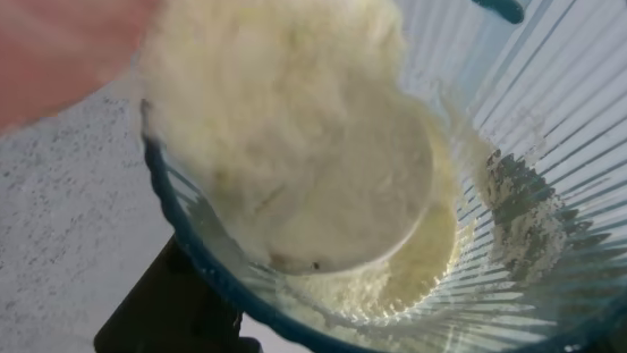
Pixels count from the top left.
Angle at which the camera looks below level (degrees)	1
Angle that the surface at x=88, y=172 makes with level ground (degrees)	0
